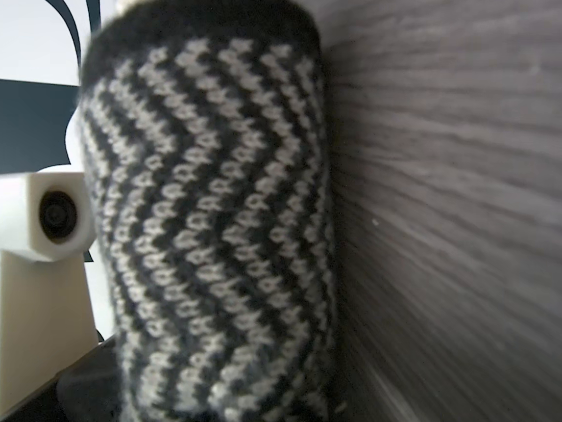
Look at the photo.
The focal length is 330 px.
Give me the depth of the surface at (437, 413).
Around 6.6cm.
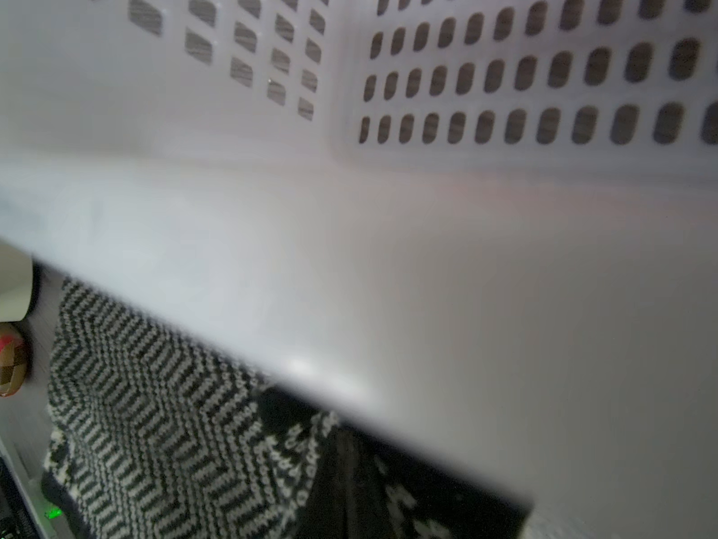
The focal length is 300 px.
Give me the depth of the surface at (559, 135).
Around 9.6cm.
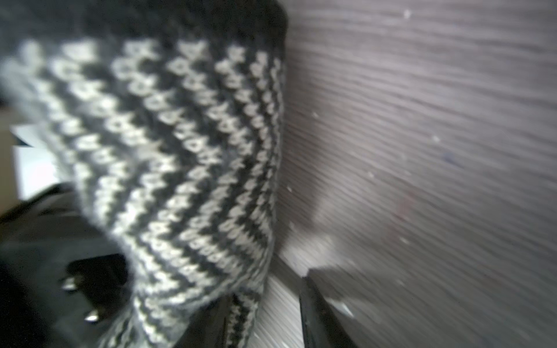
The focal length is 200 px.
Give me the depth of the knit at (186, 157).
Around 5.3cm.
